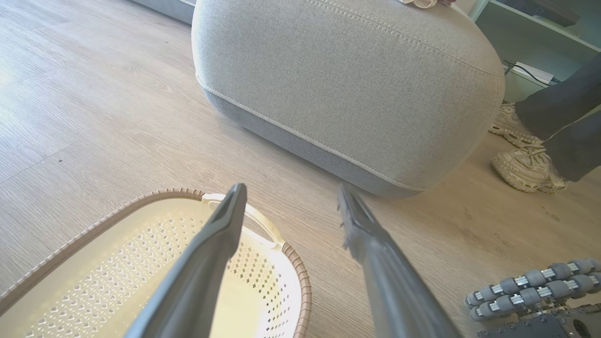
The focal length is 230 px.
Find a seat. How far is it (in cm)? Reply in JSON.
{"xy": [348, 80], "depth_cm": 36.8}
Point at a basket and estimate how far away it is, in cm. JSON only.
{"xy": [301, 282], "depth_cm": 24.0}
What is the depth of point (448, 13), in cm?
36.2
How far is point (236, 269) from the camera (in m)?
0.340
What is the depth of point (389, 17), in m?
0.330
